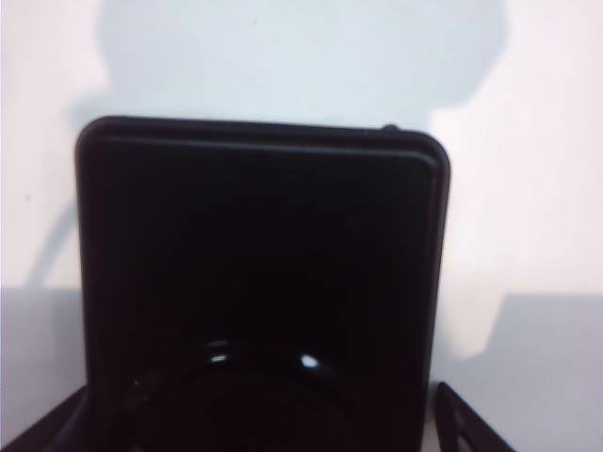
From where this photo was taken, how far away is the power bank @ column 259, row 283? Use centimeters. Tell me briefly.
8.1 centimeters, roughly.
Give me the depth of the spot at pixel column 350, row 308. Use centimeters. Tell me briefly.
About 8.2 centimeters from the camera.
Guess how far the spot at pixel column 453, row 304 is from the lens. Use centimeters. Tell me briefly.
Approximately 9.7 centimeters.
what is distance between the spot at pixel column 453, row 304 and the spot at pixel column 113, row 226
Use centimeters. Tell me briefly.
~7.3 centimeters
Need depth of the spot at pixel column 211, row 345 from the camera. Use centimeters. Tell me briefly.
Maybe 8.3 centimeters.
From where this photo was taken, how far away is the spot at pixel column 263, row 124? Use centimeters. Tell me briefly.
Somewhere near 8.0 centimeters.
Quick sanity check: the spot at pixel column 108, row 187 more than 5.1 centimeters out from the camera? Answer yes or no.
Yes.
